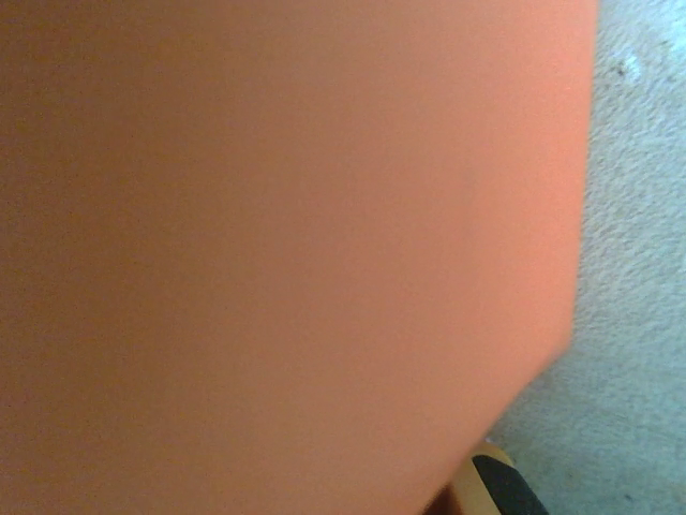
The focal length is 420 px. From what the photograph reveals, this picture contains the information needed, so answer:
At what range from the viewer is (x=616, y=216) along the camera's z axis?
56mm

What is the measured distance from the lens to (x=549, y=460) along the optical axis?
6.7 centimetres

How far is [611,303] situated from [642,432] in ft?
0.06

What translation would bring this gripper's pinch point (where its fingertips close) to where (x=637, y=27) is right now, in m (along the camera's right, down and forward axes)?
(0.036, -0.062, -0.042)

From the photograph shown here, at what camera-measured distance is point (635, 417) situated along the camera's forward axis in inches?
2.30

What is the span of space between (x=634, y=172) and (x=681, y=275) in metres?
0.01

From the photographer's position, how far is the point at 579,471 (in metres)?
0.06

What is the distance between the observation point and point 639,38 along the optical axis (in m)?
0.05

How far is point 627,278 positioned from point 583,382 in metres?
0.02

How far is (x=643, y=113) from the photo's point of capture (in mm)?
52

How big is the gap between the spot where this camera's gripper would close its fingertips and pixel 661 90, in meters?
0.08

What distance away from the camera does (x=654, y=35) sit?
0.166ft

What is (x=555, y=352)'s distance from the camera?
0.06 m

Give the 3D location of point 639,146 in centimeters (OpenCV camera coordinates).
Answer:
(3.8, -1.4, 5.3)

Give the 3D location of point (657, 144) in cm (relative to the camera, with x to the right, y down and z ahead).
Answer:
(3.9, -1.4, 5.2)

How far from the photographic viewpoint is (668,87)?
0.166 ft

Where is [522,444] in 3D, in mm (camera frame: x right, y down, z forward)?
(30, 31, 70)

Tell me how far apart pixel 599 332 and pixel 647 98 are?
0.03m
